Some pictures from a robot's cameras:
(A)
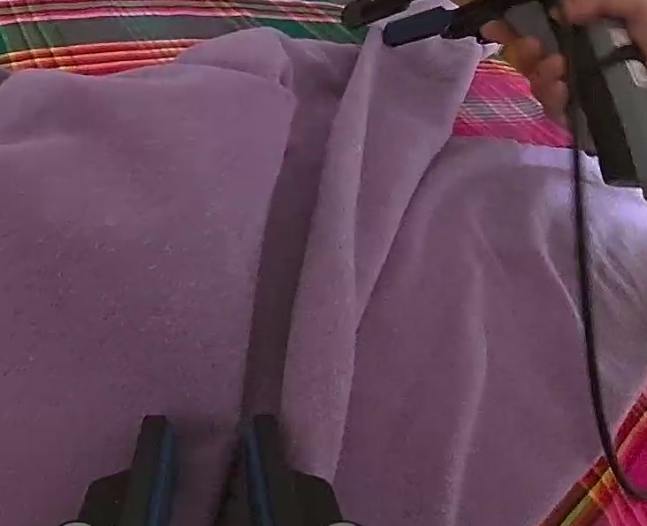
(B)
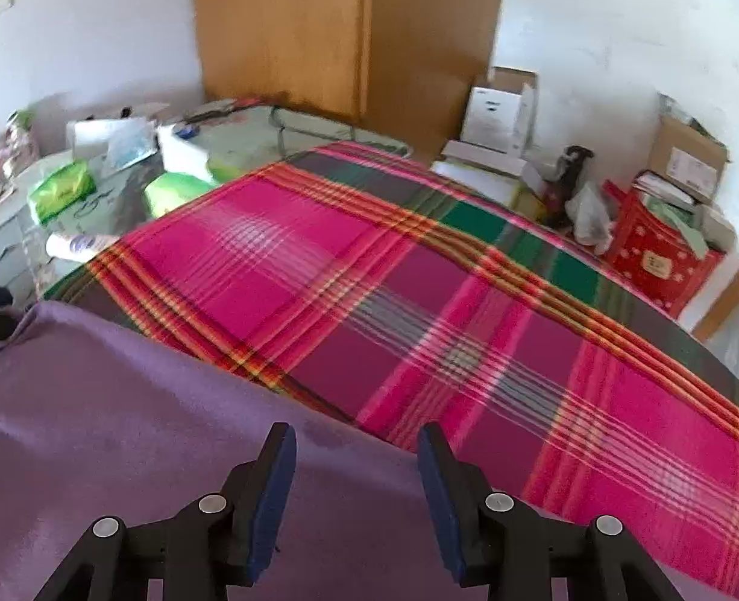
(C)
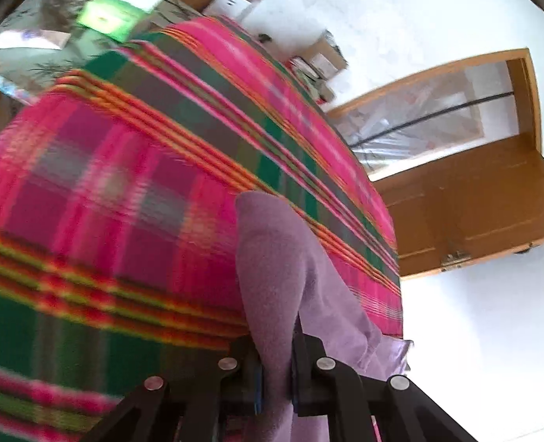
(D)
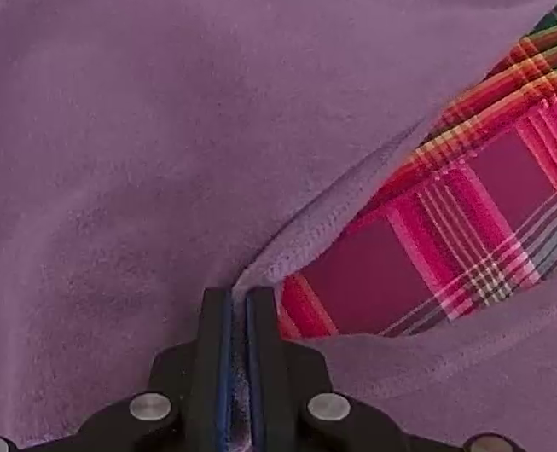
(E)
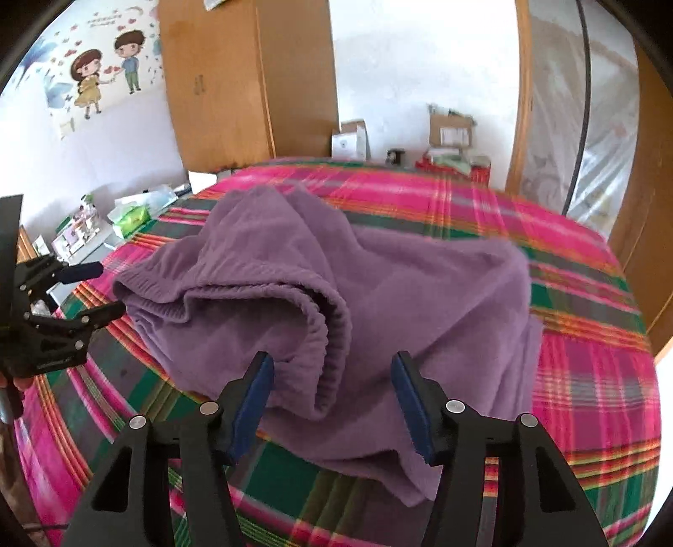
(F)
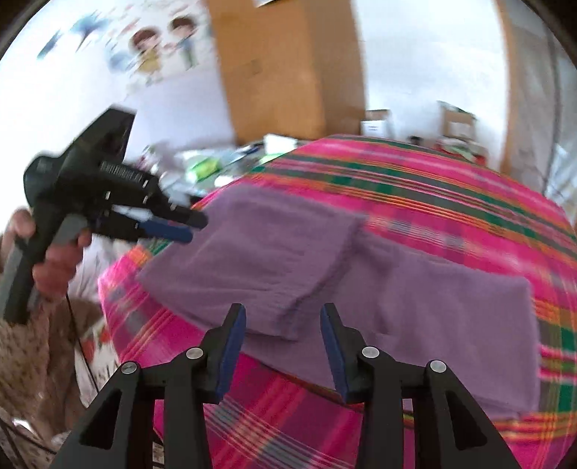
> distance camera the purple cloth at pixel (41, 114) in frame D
13.8 centimetres
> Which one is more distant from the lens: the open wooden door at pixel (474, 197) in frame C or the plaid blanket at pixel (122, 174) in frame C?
the open wooden door
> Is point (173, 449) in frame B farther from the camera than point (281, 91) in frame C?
no
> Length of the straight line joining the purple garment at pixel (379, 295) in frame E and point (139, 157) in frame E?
167.2 centimetres
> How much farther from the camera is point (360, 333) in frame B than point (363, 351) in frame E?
4.4 centimetres
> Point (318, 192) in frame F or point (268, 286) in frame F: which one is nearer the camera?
point (268, 286) in frame F
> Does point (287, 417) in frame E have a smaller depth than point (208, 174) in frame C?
yes
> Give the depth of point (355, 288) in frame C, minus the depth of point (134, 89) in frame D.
18.6 centimetres
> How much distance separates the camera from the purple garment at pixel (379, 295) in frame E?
15.9 centimetres
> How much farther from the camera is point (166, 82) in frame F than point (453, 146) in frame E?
16.6 centimetres
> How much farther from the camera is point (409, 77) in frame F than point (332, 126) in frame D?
86.0 centimetres
